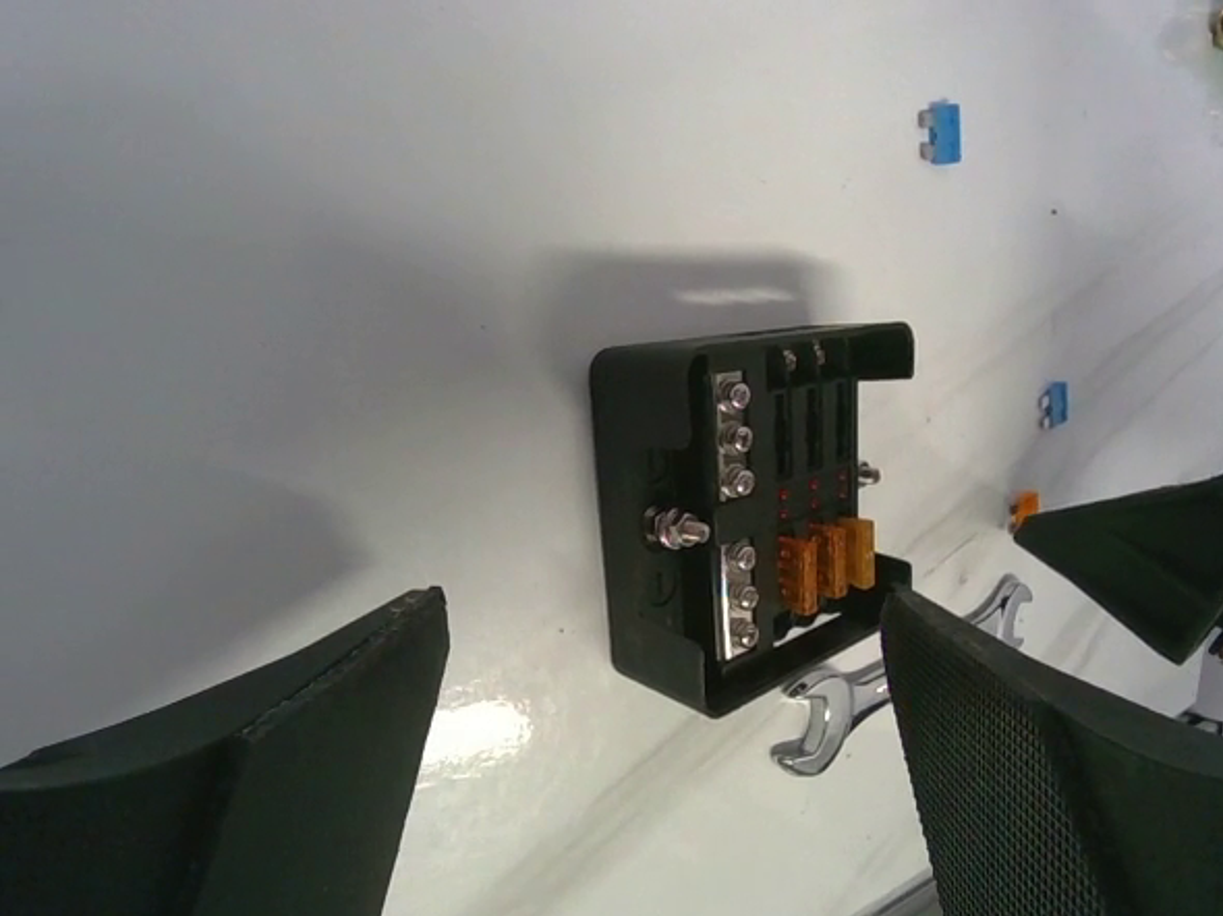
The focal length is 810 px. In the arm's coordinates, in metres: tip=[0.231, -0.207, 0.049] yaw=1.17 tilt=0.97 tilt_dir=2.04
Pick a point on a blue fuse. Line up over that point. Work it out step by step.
Blue fuse: at (942, 119)
Where the gripper would land: (499, 553)
Error right in the image: about 0.171 m
Error up in the image: about 0.119 m
Image right, in the arm's axes = (cos(yaw), sin(yaw)) = (cos(1.17), sin(1.17)) = (0.390, 0.921)
Image up, in the arm's axes = (-sin(yaw), cos(yaw)) = (-0.921, 0.390)
Move = error right * image right + error up * image up = 0.171 * (0.390, 0.921) + 0.119 * (-0.921, 0.390) = (-0.043, 0.204) m
New position = tip + move = (0.231, -0.207) + (-0.043, 0.204) = (0.188, -0.003) m
Distance to move = sqrt((-0.043)^2 + 0.204^2) = 0.208 m
Lined up to begin with (within 0.02 m)? 0.208 >= 0.02, so no
